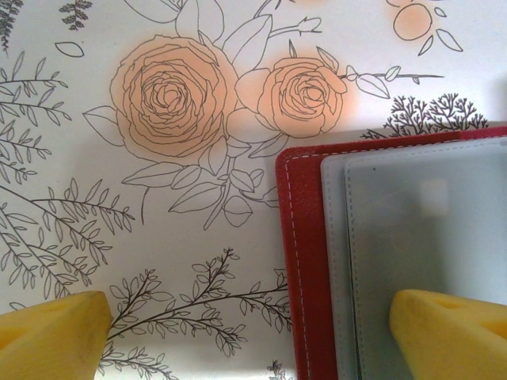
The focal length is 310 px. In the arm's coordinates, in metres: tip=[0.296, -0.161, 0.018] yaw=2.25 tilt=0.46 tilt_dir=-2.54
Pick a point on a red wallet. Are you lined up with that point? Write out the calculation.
Red wallet: at (298, 164)
Going straight down, the gripper lands at: (261, 296)
Error right in the picture ~ 0.012 m
Error up in the picture ~ 0.042 m
Picture right, in the arm's axes = (cos(yaw), sin(yaw)) = (cos(2.25), sin(2.25)) = (-0.628, 0.778)
Picture up, in the arm's axes = (-sin(yaw), cos(yaw)) = (-0.778, -0.628)
Move = error right * picture right + error up * picture up = 0.012 * (-0.628, 0.778) + 0.042 * (-0.778, -0.628) = (-0.040, -0.017) m
Target = tip + move = (0.296, -0.161) + (-0.040, -0.017) = (0.256, -0.178) m
Distance to move = sqrt((-0.040)**2 + (-0.017)**2) = 0.043 m
Lined up (within 0.02 m)? 0.043 >= 0.02, so no
